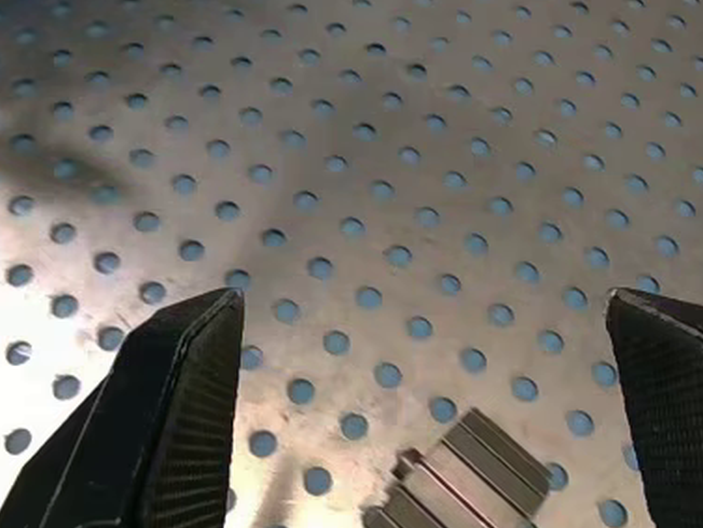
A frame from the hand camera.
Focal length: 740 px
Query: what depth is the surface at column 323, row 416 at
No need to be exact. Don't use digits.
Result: Seventeen centimetres.
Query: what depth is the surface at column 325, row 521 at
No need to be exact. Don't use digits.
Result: Sixteen centimetres.
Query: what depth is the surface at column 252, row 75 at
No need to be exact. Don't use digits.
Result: Twenty-two centimetres.
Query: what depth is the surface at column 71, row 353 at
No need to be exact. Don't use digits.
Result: Seventeen centimetres.
